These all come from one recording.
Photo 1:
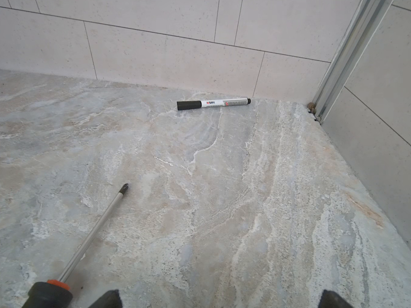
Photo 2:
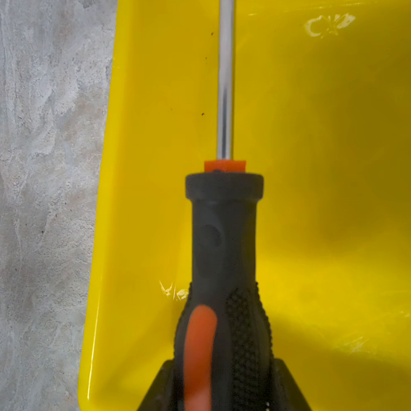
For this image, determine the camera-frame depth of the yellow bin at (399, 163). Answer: Around 149mm
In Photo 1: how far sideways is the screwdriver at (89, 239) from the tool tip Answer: Left 118mm
